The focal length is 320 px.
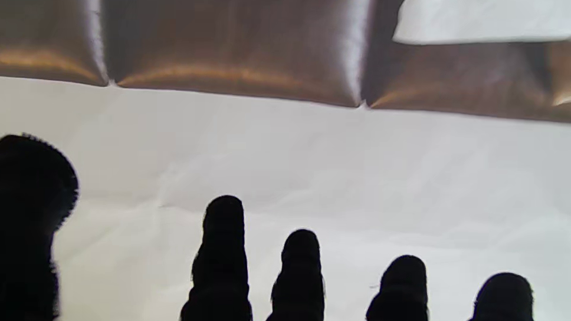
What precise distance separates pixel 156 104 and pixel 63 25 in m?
0.18

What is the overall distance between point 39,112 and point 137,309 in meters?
0.38

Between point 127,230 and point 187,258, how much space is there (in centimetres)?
11.5

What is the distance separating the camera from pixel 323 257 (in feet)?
1.75

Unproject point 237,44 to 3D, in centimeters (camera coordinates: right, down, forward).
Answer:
(-7.0, -16.8, 48.0)

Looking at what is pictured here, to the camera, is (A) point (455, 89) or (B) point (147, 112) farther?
(B) point (147, 112)

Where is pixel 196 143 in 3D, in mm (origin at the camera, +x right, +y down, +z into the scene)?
(-143, -27, 517)

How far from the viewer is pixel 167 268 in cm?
56.5

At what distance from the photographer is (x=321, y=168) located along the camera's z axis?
1.663ft

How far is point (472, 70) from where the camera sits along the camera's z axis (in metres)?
0.46

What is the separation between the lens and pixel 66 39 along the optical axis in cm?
50.5

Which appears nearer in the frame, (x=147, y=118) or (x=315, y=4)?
(x=315, y=4)

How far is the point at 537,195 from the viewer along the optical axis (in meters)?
0.49

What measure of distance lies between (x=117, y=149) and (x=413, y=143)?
47.1 cm

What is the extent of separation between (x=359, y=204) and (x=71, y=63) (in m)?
0.51

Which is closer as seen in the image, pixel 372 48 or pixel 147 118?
pixel 372 48

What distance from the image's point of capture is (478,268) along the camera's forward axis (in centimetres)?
51.8

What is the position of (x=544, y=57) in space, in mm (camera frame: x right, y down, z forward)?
(360, -143, 453)

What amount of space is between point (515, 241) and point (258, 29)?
516 millimetres

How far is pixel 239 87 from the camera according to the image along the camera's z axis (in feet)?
1.62

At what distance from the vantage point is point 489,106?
0.47 m
